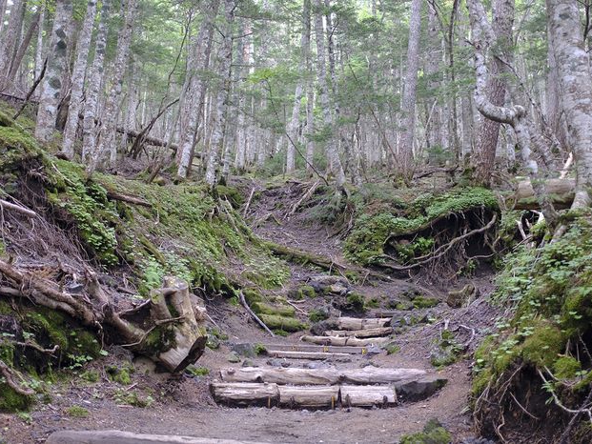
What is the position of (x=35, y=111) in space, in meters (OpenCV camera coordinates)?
(-10.65, -4.54, 20.60)

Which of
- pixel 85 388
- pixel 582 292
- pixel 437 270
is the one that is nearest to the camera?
pixel 582 292

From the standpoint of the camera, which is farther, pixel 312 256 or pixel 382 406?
pixel 312 256

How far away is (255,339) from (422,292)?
17.1 feet

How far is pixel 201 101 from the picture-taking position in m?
16.8

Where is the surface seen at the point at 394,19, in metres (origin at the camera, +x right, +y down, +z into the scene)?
(6.50, -13.42, 33.91)

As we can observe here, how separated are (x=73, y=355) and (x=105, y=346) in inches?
18.1

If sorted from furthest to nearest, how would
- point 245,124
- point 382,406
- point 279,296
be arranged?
1. point 245,124
2. point 279,296
3. point 382,406

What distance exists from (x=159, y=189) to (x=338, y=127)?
7739mm

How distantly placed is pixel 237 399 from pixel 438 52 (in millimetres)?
21771

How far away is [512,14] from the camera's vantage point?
45.1 feet

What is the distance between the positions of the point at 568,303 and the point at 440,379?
7.27ft

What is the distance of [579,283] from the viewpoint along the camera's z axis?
461 centimetres

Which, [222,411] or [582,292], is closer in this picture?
[582,292]

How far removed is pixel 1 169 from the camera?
684cm

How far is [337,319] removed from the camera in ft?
35.6

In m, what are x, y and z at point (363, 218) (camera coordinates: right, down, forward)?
(2.04, -0.10, 15.47)

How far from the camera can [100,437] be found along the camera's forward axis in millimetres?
3756

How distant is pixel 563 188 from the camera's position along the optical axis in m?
8.01

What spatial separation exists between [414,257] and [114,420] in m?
10.8

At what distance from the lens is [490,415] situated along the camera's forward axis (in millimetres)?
4562

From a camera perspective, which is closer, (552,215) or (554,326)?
(554,326)

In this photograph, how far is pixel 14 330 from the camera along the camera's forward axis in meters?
4.80
